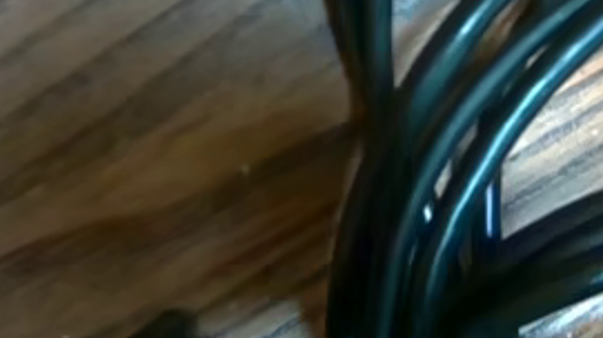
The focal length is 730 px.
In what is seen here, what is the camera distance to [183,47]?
4.14 inches

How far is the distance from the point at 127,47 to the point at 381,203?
42mm

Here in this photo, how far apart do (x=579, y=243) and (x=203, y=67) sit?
0.187 ft

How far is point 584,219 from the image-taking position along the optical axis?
90 mm

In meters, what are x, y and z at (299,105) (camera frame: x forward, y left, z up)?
(0.108, 0.000, 0.009)

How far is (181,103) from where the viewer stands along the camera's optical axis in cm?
10.7

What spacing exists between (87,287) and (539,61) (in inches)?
2.82

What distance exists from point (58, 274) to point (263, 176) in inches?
1.25

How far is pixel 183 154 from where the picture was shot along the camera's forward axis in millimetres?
108

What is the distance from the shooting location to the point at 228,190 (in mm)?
110

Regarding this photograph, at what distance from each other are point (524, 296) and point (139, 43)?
63mm

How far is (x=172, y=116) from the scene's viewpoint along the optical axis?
0.107 meters

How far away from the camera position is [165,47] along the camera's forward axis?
105 millimetres

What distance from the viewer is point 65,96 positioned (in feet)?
0.346

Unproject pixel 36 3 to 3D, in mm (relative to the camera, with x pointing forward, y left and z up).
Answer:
(103, 35, 23)

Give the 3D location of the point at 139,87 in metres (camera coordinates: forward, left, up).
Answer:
(0.106, 0.022, 0.012)

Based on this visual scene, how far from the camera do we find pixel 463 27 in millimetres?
97
